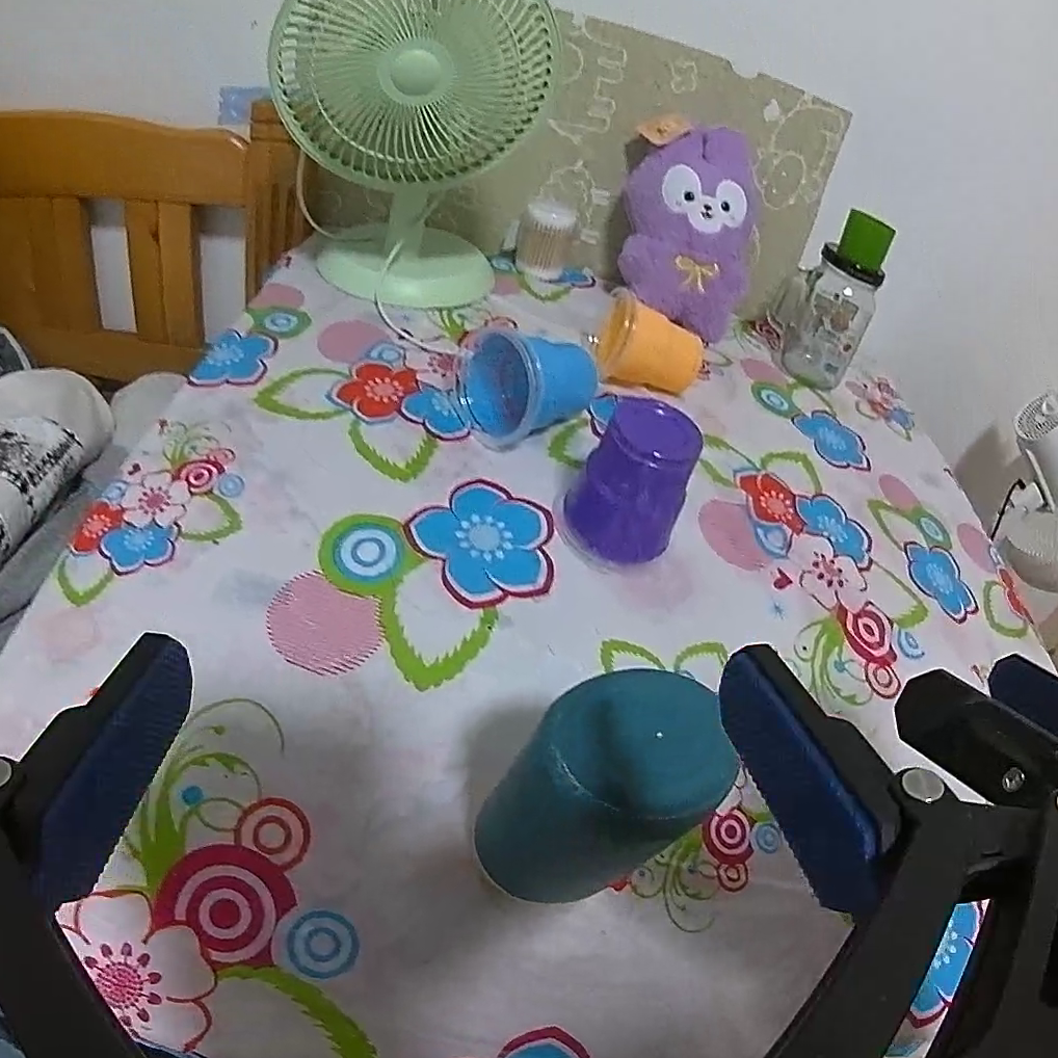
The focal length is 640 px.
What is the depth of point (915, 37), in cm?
45.9
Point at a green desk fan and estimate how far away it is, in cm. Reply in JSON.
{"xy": [413, 47], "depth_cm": 38.1}
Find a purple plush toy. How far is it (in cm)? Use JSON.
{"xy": [690, 197], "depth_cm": 56.0}
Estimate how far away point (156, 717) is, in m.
0.09
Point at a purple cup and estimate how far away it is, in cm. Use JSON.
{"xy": [620, 511], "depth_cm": 33.6}
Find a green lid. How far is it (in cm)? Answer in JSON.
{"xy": [863, 244], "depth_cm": 50.3}
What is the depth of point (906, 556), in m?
0.41
